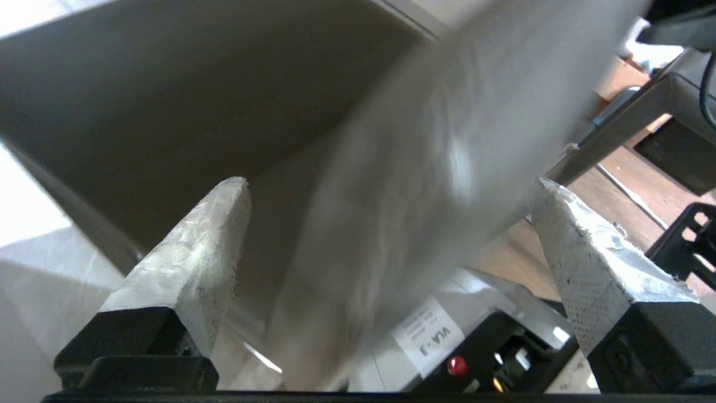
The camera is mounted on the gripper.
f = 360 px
The distance from the camera to pixel column 32, row 245 is 77 cm.
Measured point to point, pixel column 37, row 275 and pixel column 26, row 219 are 15 cm apart.
The distance separating pixel column 37, row 287 and pixel column 11, row 253 is roughly 10 cm.
Pixel column 32, row 245 and pixel column 71, row 307 are 18 cm apart.
